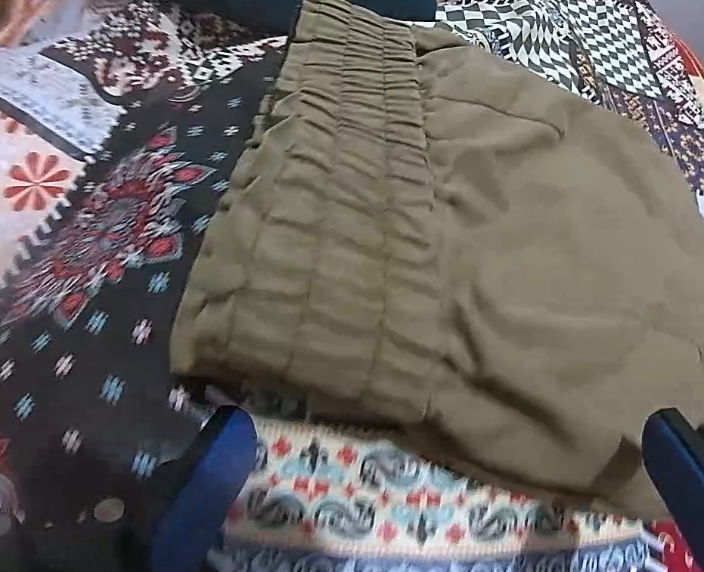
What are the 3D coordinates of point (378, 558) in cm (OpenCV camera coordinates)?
(0.3, 6.6, 10.0)

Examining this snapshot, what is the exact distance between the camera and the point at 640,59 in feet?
1.598

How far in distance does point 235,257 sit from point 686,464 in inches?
4.23

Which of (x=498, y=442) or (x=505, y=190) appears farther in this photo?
(x=505, y=190)

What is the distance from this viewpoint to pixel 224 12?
296 millimetres

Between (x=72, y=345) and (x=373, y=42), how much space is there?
152mm

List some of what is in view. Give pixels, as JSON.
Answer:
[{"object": "quilt", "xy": [10, 188]}]

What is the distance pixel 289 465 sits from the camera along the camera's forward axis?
0.107 metres

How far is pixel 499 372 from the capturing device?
0.109 meters

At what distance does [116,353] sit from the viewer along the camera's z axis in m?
0.119

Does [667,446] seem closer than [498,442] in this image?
Yes

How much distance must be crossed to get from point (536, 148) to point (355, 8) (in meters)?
0.100

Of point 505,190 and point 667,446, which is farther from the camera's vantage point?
point 505,190

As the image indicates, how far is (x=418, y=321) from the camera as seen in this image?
110mm

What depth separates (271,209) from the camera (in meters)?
0.112

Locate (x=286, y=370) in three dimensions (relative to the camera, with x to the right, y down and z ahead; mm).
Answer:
(-15, 18, 101)

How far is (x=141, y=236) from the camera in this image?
0.492 feet

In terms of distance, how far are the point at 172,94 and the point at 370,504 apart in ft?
0.786
